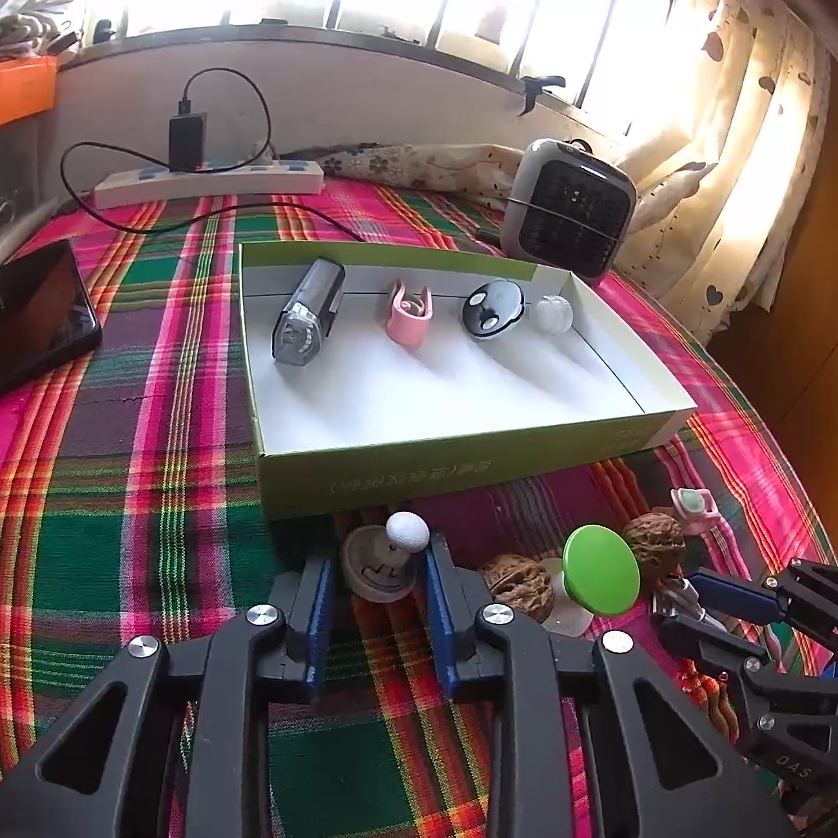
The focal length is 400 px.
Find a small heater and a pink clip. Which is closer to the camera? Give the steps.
Small heater: at (572, 205), depth ≈ 27.9 cm
Pink clip: at (407, 321), depth ≈ 19.5 cm
Depths: 19.5 < 27.9
Closer to the camera: pink clip
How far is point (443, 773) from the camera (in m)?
0.09
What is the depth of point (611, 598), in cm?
10.1
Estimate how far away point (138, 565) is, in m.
0.11
